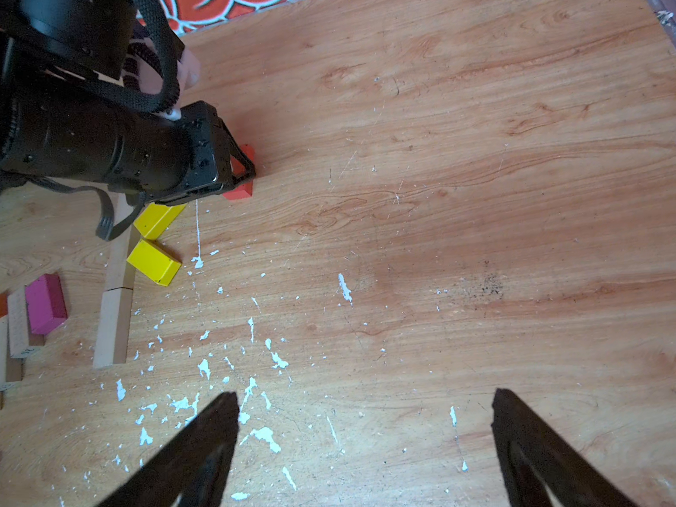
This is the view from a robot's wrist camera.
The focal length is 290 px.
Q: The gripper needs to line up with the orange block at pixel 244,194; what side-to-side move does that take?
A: 14.7 centimeters to the left
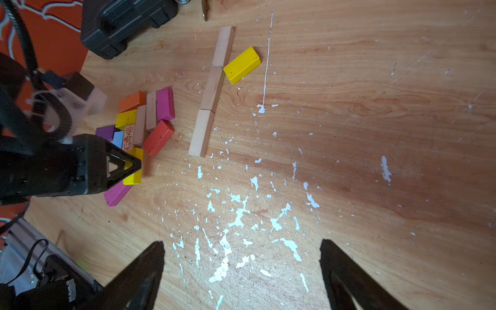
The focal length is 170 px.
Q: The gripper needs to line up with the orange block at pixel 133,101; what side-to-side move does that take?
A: 23.5 centimeters to the left
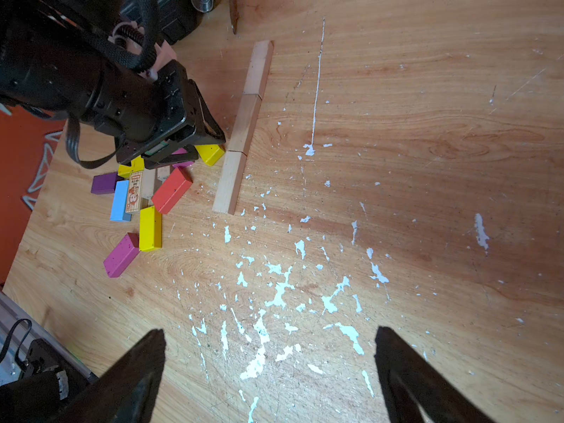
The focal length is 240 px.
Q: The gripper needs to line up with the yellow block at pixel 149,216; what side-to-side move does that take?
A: 17.8 centimeters to the left
